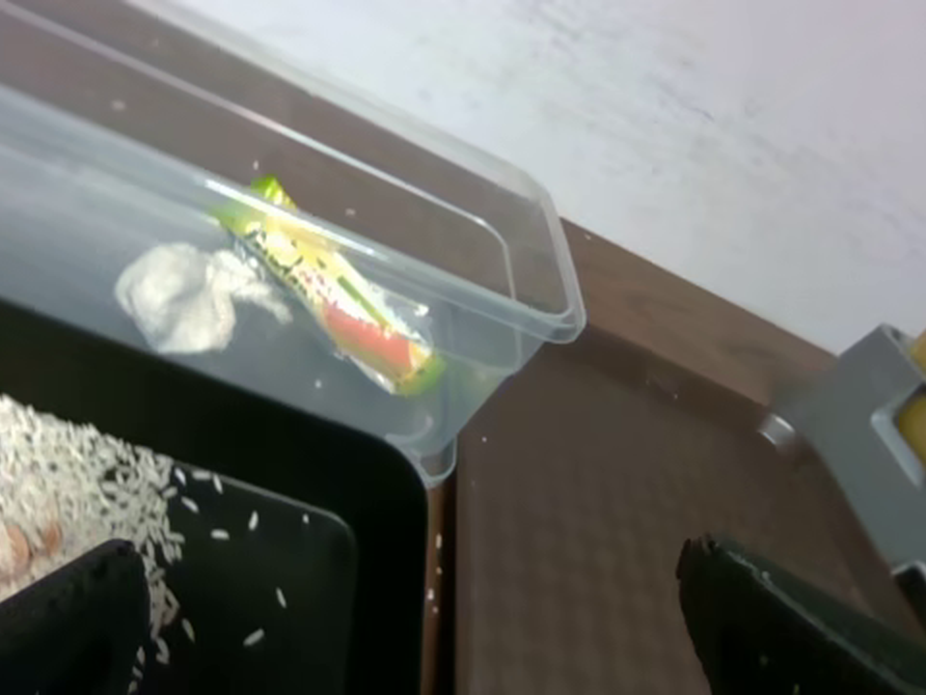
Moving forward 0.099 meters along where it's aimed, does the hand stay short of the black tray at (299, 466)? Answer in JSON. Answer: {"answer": true}
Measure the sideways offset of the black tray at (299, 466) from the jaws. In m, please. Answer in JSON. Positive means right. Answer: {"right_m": -0.04}
